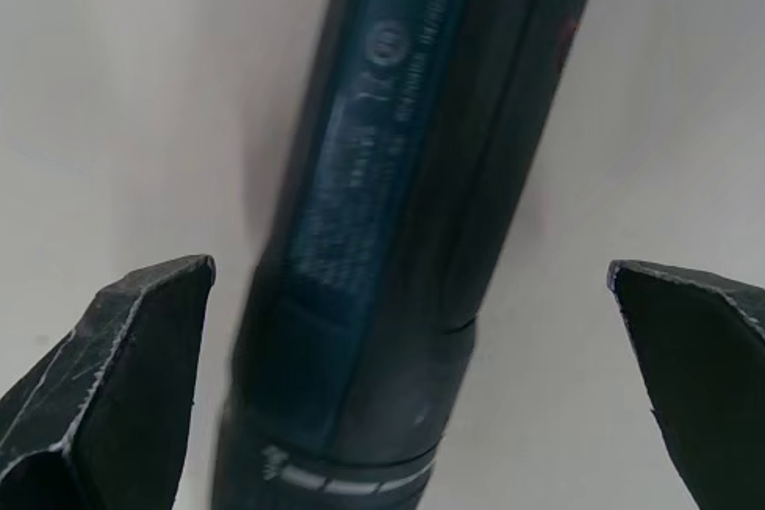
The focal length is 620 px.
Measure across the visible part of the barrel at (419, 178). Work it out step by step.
True size ≈ 3.3 cm
Opposite edges: (291, 147), (519, 203)
Apparent size = √((519 - 291)² + (203 - 147)²) = 235 px
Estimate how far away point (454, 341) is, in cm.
9.0
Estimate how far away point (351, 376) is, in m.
0.085
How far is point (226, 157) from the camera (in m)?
0.107
